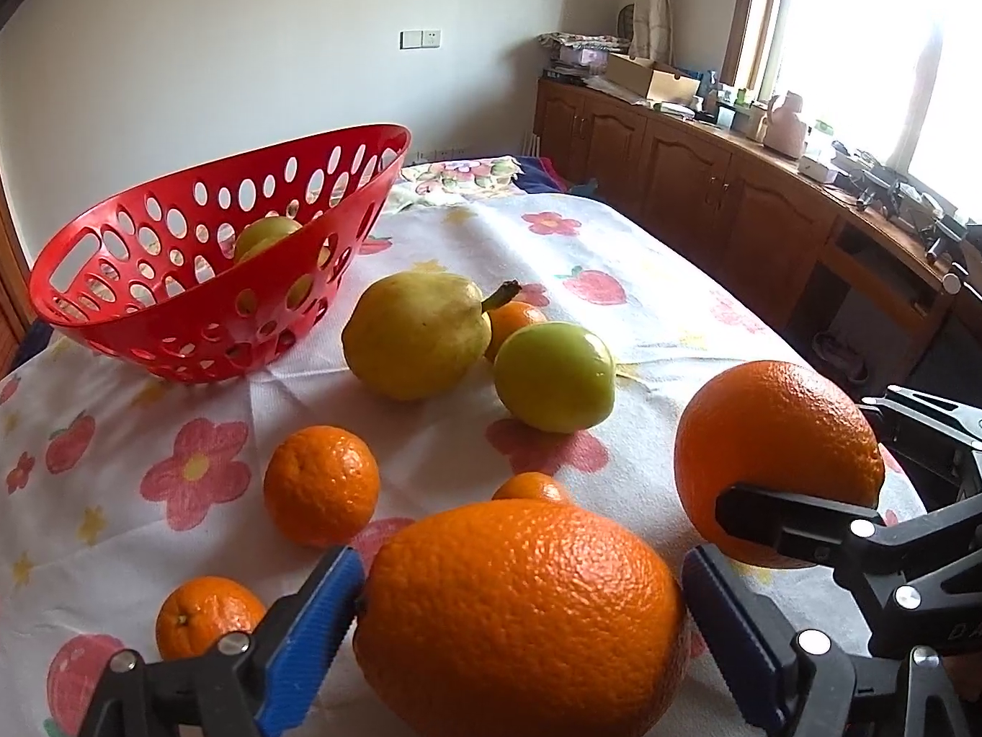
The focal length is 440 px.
* **the yellow pear distance from viewpoint (centimeters):** 17.8
* **farther object (the green apple | the red perforated basket):** red perforated basket
* **the large orange depth estimate (centimeters):** 7.7
* **the green apple - width (centimeters):** 5.5
